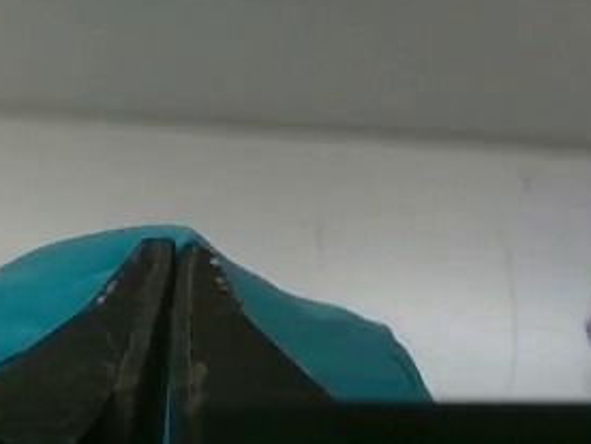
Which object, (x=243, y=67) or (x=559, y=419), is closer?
(x=559, y=419)

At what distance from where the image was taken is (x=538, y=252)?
20.69 inches

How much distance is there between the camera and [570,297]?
509mm

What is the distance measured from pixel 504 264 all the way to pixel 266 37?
20.2 cm

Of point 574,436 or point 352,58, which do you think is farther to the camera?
point 352,58

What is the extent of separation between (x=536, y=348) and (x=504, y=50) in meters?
0.18

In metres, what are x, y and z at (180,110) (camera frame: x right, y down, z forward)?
(-0.082, -0.080, 0.592)

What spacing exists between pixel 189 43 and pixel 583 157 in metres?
0.25

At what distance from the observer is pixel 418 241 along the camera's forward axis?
0.55 meters

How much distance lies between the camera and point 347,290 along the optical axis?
55.5cm

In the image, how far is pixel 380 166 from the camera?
1.901ft

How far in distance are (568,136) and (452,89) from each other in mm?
75

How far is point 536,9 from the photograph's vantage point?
0.39m

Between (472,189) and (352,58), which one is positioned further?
(472,189)

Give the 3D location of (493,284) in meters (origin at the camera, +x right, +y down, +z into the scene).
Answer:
(0.119, 0.037, 0.527)

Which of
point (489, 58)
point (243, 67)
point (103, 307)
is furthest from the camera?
point (243, 67)

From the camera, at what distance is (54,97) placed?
2.059 feet

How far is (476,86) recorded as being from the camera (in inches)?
18.42

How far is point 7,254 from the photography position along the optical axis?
2.171ft

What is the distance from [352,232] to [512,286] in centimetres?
10.9

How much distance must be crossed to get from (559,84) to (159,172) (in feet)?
1.02

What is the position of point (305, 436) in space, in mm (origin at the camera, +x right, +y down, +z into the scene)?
(0, 8, 34)

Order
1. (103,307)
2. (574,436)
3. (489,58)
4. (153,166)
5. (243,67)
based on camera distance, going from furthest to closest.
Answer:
(153,166) > (243,67) > (489,58) > (103,307) > (574,436)
